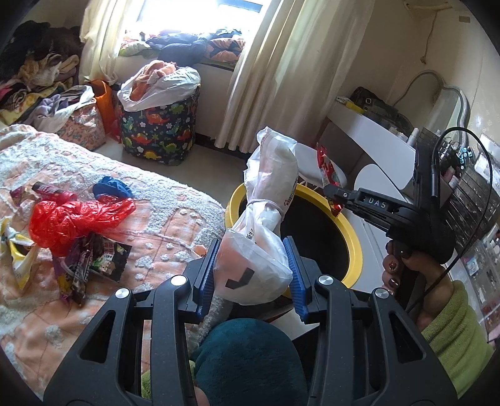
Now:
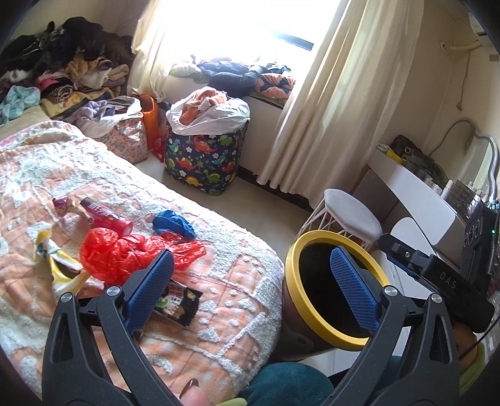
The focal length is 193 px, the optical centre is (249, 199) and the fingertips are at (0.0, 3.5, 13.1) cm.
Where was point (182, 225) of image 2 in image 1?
[116, 187]
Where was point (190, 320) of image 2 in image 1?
[120, 274]
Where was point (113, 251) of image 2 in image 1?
[51, 216]
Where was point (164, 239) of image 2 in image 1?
[99, 202]
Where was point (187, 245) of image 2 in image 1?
[119, 203]
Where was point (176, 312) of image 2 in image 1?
[108, 268]
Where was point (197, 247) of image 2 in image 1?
[127, 204]
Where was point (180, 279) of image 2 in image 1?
[117, 238]
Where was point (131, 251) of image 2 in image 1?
[67, 215]
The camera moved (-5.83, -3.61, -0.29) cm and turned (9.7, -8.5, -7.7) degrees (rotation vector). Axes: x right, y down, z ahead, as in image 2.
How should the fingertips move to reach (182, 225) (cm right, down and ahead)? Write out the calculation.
Same point in image 1: (116, 187)
Lens distortion: too large to triangulate
Estimated depth ≈ 25.4 cm
Right of the camera ≈ -9.4 cm
Down from the camera ≈ 3.7 cm
From the fingertips = (right, down, depth) - fingertips = (-9.4, 3.7, 25.4) - (0.0, 3.5, 13.1) = (-9.4, 0.2, 12.3) cm
Would the fingertips close on that exact spot? no
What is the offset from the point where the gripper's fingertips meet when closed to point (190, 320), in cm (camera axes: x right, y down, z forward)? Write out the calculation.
Same point in image 1: (120, 274)
Lens distortion: too large to triangulate
Estimated depth ≈ 15.8 cm
Right of the camera ≈ -6.0 cm
Down from the camera ≈ 12.2 cm
From the fingertips = (right, down, depth) - fingertips = (-6.0, 12.2, 15.8) - (0.0, 3.5, 13.1) = (-6.0, 8.7, 2.7) cm
Would the fingertips close on that exact spot? no
